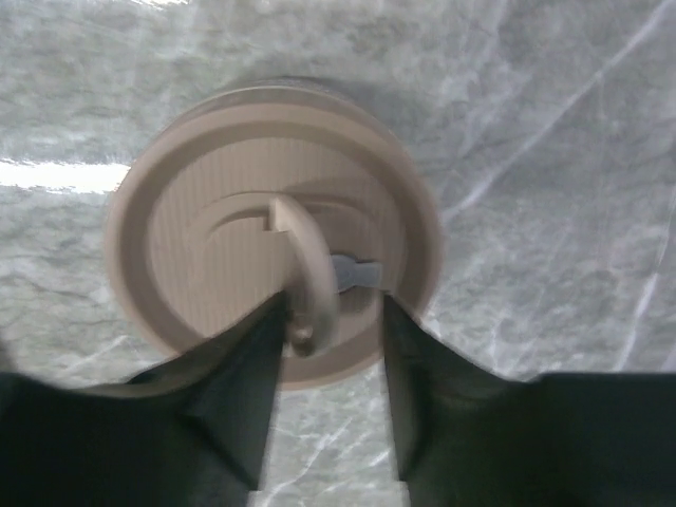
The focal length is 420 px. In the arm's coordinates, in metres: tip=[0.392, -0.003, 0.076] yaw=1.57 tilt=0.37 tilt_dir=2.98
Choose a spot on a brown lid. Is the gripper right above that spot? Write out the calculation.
Brown lid: pixel (195, 258)
Going straight down, the gripper lands at: (330, 302)
Offset right in the picture ~ -0.044 m
Offset up in the picture ~ 0.020 m
Picture right, in the arm's axes = (cos(yaw), sin(yaw)) = (cos(1.57), sin(1.57)) = (0.001, 1.000)
Picture up, in the arm's axes = (-sin(yaw), cos(yaw)) = (-1.000, 0.001)
Move = offset right * picture right + offset up * picture up = -0.044 * (0.001, 1.000) + 0.020 * (-1.000, 0.001) = (-0.020, -0.044) m
Target = tip + move = (0.392, -0.003) + (-0.020, -0.044) = (0.372, -0.047) m
Distance to move = sqrt((-0.020)**2 + (-0.044)**2) = 0.048 m
Lined up (within 0.02 m)? 0.048 >= 0.02, so no
